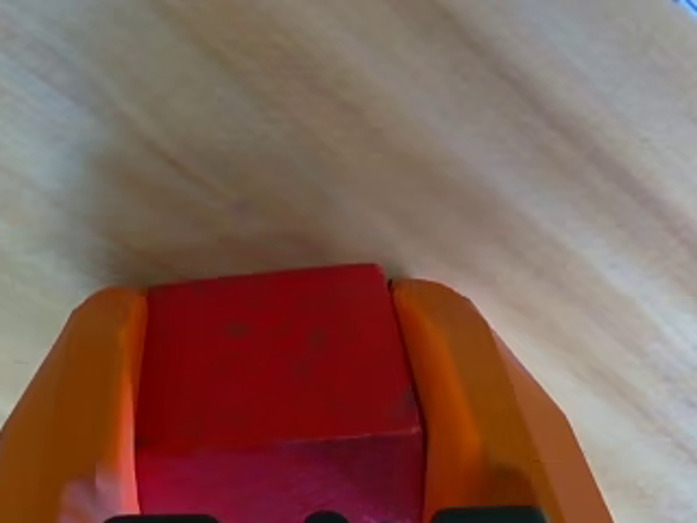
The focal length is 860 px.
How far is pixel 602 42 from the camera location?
0.423ft

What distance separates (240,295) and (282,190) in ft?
0.060

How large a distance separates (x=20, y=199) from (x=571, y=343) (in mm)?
99

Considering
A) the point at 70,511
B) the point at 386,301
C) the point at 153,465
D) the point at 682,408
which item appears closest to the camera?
the point at 70,511

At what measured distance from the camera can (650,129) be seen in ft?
0.452

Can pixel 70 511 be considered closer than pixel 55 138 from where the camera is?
Yes

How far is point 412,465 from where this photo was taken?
0.399 ft

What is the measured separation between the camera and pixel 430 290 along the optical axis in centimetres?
13.3

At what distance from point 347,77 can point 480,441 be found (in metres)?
0.056

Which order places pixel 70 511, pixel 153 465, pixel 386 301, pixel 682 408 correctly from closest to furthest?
pixel 70 511 < pixel 153 465 < pixel 386 301 < pixel 682 408

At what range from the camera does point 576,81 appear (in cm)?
13.2

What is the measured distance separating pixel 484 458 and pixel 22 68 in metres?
0.083

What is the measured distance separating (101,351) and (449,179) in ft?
0.199

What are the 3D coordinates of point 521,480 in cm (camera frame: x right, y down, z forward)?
(1.9, 2.4, 9.9)

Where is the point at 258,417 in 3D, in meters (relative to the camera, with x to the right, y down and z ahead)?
(-0.013, 0.022, 0.119)

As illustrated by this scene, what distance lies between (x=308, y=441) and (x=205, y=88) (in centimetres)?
5.3

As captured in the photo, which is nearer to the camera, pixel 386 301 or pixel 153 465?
pixel 153 465

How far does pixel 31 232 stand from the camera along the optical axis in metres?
0.136

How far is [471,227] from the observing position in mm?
144

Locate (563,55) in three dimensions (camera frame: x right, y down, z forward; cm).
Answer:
(3.0, -3.0, 13.0)

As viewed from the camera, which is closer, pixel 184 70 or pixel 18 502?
pixel 18 502

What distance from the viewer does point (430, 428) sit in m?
0.118

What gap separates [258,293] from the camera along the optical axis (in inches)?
5.51
